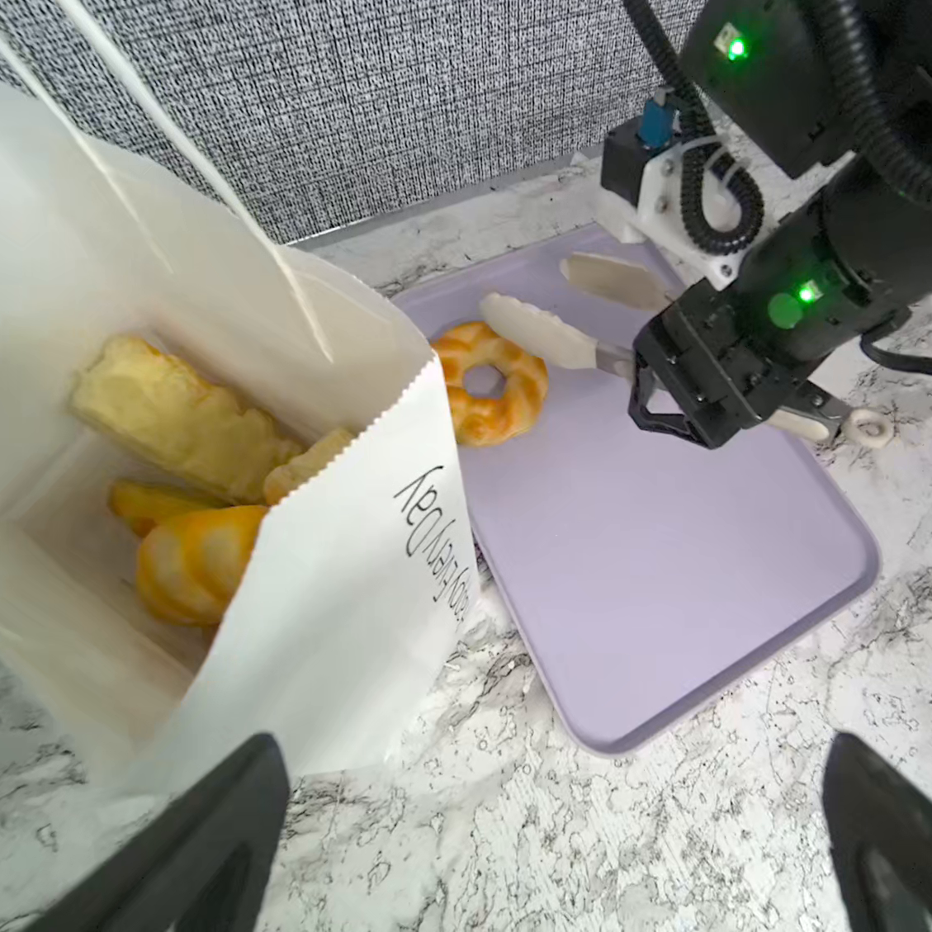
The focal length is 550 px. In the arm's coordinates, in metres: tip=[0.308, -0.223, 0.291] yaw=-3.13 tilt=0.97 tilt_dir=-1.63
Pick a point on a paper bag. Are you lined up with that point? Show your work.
Paper bag: at (332, 541)
Where the gripper would land if lowered straight down: (499, 769)
Gap right in the image ~ -0.050 m
Gap up in the image ~ 0.049 m
Image right, in the arm's axes = (cos(yaw), sin(yaw)) = (cos(-3.13), sin(-3.13)) = (-1.000, -0.012)
Image up, in the arm's axes = (-sin(yaw), cos(yaw)) = (0.012, -1.000)
Move = gap right * image right + gap up * image up = -0.050 * (-1.000, -0.012) + 0.049 * (0.012, -1.000) = (0.051, -0.048) m
New position = tip + move = (0.308, -0.223) + (0.051, -0.048) = (0.359, -0.271) m
Length of the move = sqrt(0.051**2 + (-0.048)**2) = 0.070 m
Lined up (within 0.02 m)? 0.070 >= 0.02, so no
